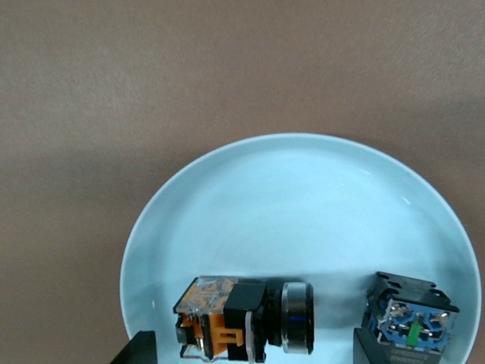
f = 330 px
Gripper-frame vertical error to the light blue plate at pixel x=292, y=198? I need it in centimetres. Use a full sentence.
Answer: The up/down move of the end effector in its own frame that lines it up with the light blue plate at pixel x=292, y=198 is 6.8 centimeters up.
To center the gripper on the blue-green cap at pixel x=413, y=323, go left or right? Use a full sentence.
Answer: Aligning the TCP with the blue-green cap at pixel x=413, y=323 requires a shift to the right.
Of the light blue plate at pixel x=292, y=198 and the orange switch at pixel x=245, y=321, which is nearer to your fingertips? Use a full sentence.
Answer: Of the light blue plate at pixel x=292, y=198 and the orange switch at pixel x=245, y=321, the manipulator's fingertips sit nearer to the orange switch.
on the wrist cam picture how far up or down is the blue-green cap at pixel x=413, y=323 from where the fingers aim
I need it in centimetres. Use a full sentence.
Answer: In the end effector frame, the vertical misalignment between the approach axis and the blue-green cap at pixel x=413, y=323 is 1.0 centimeters up.
